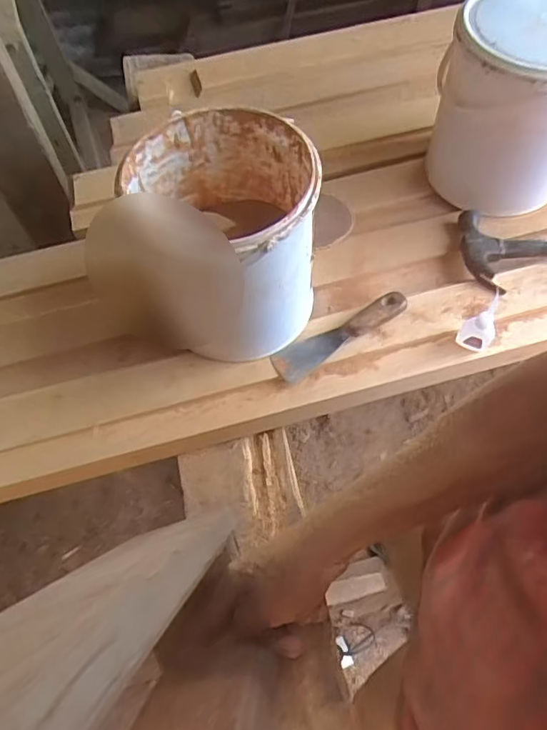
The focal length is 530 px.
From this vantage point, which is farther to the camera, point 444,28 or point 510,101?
point 444,28

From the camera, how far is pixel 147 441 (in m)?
0.573

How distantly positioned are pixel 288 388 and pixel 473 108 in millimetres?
361

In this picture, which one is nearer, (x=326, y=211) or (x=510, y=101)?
(x=510, y=101)

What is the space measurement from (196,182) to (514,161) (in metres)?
0.381

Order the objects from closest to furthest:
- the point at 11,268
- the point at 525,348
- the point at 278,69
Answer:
1. the point at 525,348
2. the point at 11,268
3. the point at 278,69

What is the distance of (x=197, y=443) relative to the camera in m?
0.593

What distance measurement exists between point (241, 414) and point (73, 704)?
436mm

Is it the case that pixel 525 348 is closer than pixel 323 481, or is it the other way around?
pixel 525 348

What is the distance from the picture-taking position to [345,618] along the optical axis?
1.160 meters

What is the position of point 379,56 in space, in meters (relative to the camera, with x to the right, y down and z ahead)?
(0.173, -0.504, 0.868)

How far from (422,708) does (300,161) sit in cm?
50.7

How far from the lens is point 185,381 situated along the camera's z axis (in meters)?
0.590

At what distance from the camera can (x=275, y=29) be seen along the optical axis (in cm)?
195.7

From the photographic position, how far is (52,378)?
0.610 metres

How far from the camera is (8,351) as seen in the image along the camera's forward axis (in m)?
0.628

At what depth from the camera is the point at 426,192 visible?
71.6cm

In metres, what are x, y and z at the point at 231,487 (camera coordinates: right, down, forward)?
(-0.048, 0.137, 0.595)

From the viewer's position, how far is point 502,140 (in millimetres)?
604

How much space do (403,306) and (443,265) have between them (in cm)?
10.2

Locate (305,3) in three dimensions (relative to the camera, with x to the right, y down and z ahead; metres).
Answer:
(0.130, -1.476, 2.176)

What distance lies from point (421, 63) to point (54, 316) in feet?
2.262

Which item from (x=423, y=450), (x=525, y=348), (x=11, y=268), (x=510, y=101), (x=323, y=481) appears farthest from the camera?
(x=323, y=481)
